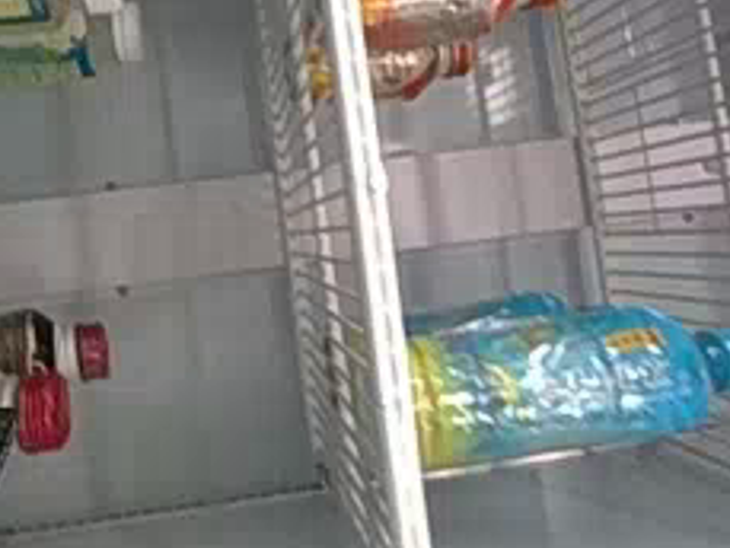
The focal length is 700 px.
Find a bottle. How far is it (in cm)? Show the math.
Location: (578, 380)
Opposite edges: (582, 314), (599, 443)
Apparent size = sqrt((599 - 582)^2 + (443 - 314)^2) = 130 px
Actual size: about 6.3 cm
Distance = focal length * actual size / apparent size = 700 * 6.3 / 130 = 33.9 cm
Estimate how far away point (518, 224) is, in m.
0.624
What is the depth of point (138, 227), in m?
0.607
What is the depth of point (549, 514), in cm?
49.8
